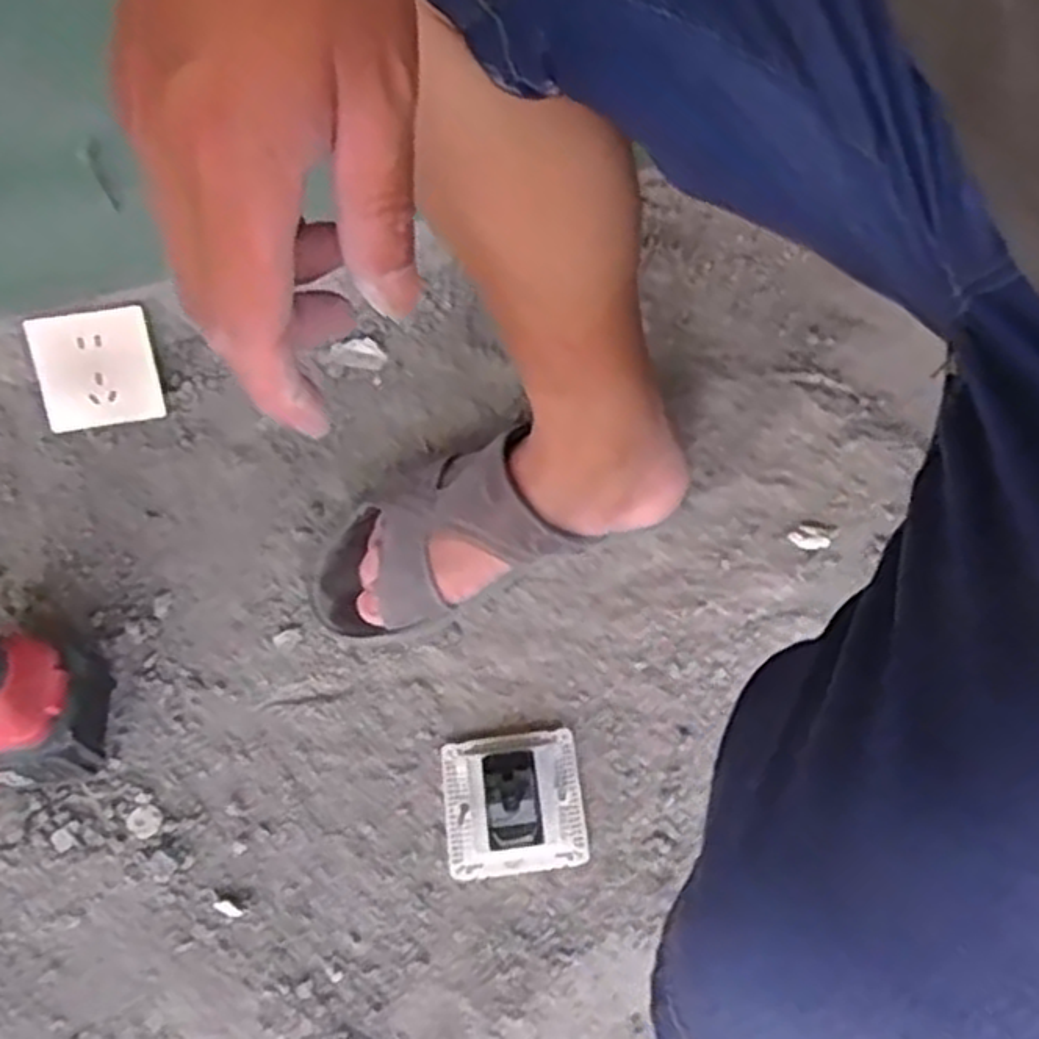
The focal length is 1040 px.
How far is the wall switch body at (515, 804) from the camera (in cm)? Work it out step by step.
Endpoints: (444, 816), (583, 796)
True size ≈ 8.4 cm
Size in the image = √((583 − 444)² + (816 − 796)²) = 140 px
Distance from the camera = focal length × true size ÷ size in the image = 1040 × 8.4 ÷ 140 = 62.4 cm
